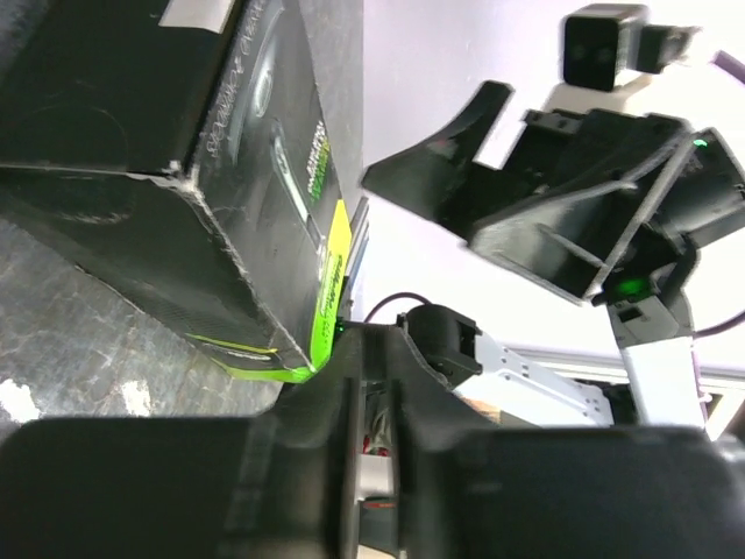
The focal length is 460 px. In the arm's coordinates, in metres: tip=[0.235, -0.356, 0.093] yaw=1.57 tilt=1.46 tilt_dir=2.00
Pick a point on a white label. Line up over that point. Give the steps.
White label: at (184, 18)
Going straight down, the gripper lands at: (242, 330)
Error right in the picture ~ -0.014 m
Error up in the picture ~ 0.091 m
Picture right, in the arm's axes = (cos(yaw), sin(yaw)) = (cos(1.57), sin(1.57)) = (0.001, 1.000)
Picture up, in the arm's axes = (-sin(yaw), cos(yaw)) = (-1.000, 0.001)
Move = error right * picture right + error up * picture up = -0.014 * (0.001, 1.000) + 0.091 * (-1.000, 0.001) = (-0.091, -0.014) m
Goal = tip + move = (0.235, -0.356) + (-0.091, -0.014) = (0.144, -0.370) m
Length of the move = sqrt((-0.091)**2 + (-0.014)**2) = 0.092 m
Lined up to begin with (within 0.02 m)? 0.092 >= 0.02, so no
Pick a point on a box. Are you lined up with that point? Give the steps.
Box: at (167, 156)
Going straight down, the gripper lands at: (242, 330)
Error right in the picture ~ -0.043 m
Error up in the picture ~ 0.066 m
Picture right, in the arm's axes = (cos(yaw), sin(yaw)) = (cos(1.57), sin(1.57)) = (0.001, 1.000)
Picture up, in the arm's axes = (-sin(yaw), cos(yaw)) = (-1.000, 0.001)
Move = error right * picture right + error up * picture up = -0.043 * (0.001, 1.000) + 0.066 * (-1.000, 0.001) = (-0.066, -0.043) m
Goal = tip + move = (0.235, -0.356) + (-0.066, -0.043) = (0.169, -0.399) m
Length of the move = sqrt((-0.066)**2 + (-0.043)**2) = 0.079 m
Lined up (within 0.02 m)? 0.079 >= 0.02, so no
